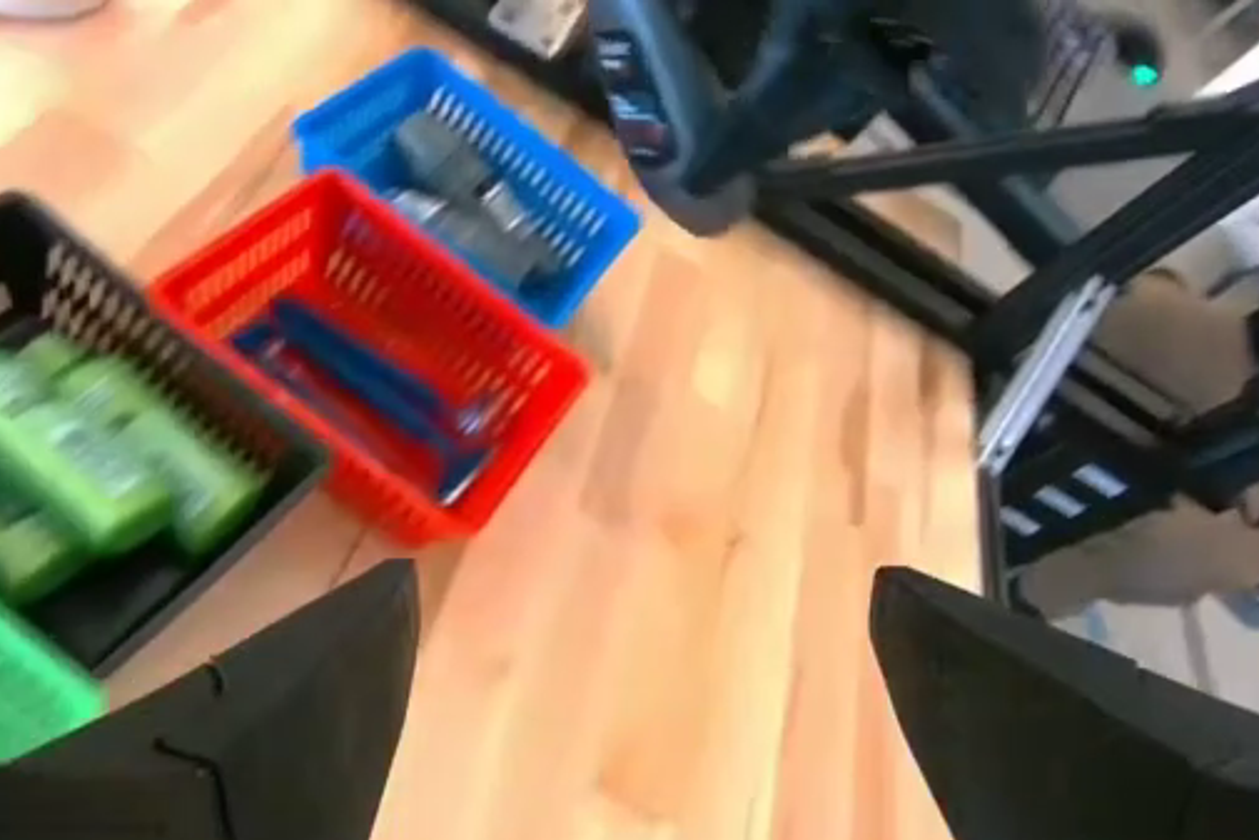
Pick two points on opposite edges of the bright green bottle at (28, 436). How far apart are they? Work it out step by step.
Physical size ≈ 3.0 cm
Opposite edges: (0, 468), (62, 399)
Size in pixels = √((62 - 0)² + (468 - 399)²) = 93 px
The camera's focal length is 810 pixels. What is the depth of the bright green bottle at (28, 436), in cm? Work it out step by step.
Distance = focal length × physical size / size in pixels = 810 × 3.0 / 93 = 26.1 cm
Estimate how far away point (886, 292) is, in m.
0.658
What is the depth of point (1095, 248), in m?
0.567
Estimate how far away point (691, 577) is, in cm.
44.4
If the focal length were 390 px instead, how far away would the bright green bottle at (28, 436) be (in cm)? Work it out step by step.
Distance = focal length × physical size / size in pixels = 390 × 3.0 / 93 = 12.6 cm
